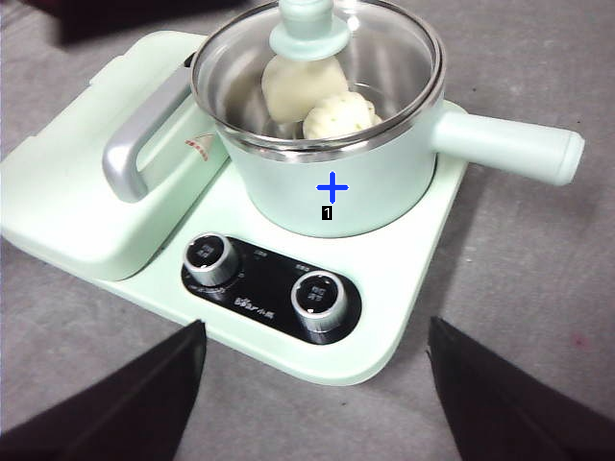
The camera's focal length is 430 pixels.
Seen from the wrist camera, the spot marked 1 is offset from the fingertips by 10 mm right.
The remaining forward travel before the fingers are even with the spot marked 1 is 152 mm.
